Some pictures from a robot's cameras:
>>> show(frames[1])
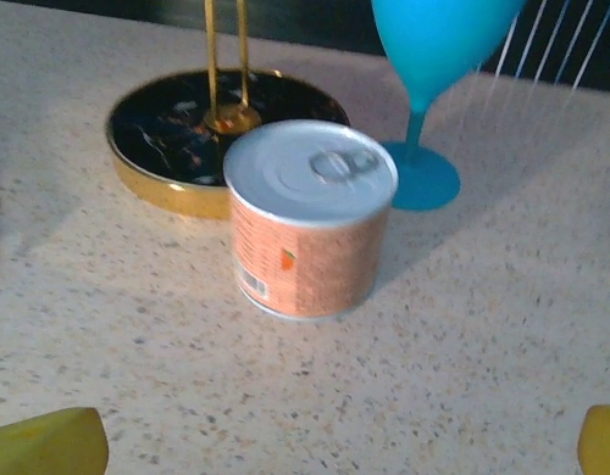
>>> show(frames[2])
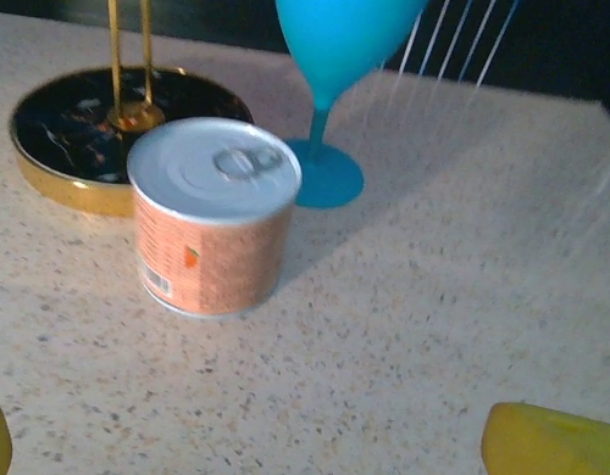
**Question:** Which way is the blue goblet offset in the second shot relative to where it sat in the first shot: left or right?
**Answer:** Left.

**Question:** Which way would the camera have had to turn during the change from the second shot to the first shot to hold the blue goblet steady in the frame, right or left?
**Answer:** Right.

